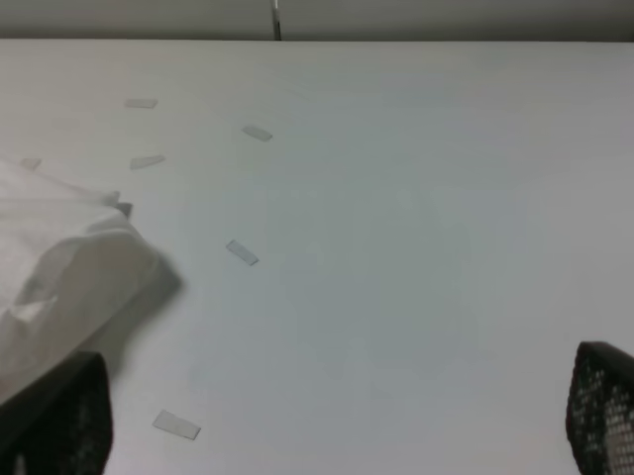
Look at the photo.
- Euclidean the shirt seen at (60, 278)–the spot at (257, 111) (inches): 11.3
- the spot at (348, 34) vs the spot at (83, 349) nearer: spot at (83, 349)
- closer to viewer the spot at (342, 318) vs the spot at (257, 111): spot at (342, 318)
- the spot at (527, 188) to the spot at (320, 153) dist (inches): 7.0
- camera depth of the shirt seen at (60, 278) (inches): 14.1
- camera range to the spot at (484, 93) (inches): 23.0
